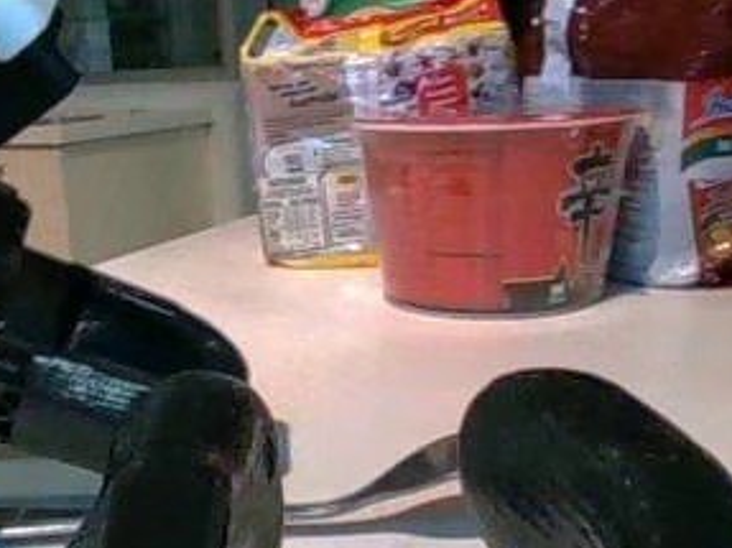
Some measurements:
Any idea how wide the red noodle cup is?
10.5 cm

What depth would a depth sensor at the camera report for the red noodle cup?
42.9 cm

